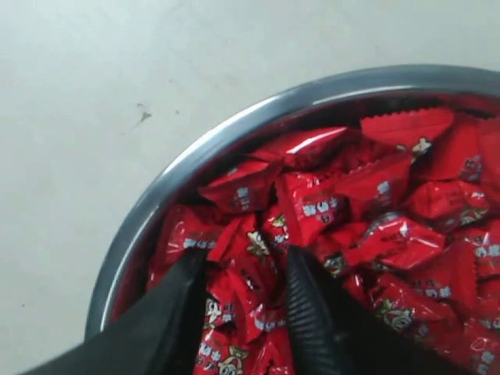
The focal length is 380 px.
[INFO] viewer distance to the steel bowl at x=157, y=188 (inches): 5.3
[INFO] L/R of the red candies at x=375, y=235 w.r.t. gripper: right
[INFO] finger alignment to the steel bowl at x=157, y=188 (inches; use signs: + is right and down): (-1.2, -0.7)
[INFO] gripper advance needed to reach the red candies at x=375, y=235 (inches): 0.9
